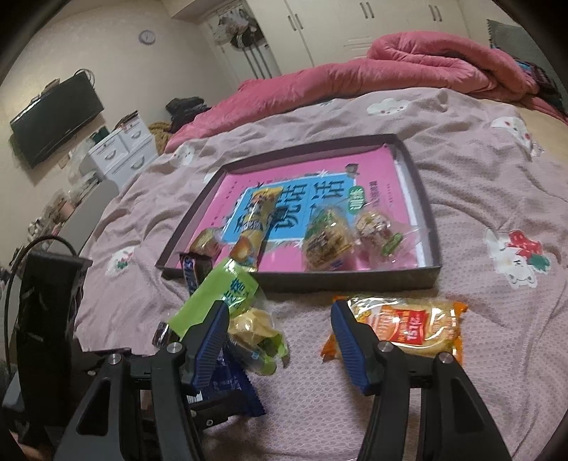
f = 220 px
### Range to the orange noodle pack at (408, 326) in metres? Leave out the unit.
0.114

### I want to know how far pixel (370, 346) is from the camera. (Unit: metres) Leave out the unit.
0.077

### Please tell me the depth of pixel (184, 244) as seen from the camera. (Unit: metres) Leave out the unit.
0.290

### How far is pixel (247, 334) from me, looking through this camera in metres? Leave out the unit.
0.146

